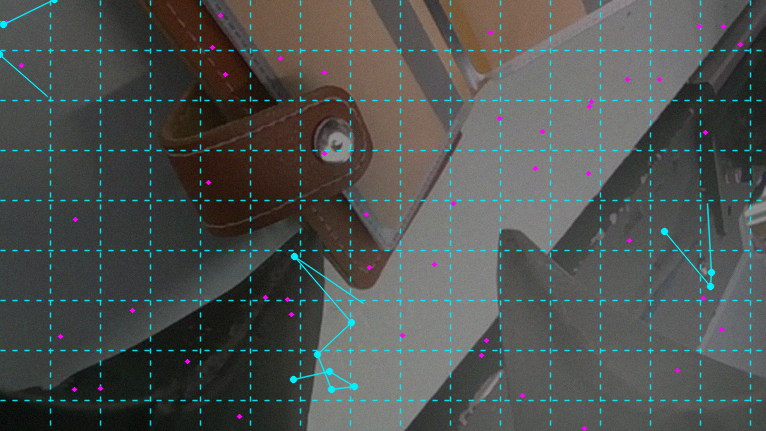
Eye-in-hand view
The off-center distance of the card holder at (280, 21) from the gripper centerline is 26 mm left.
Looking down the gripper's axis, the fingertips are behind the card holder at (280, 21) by 31 mm.
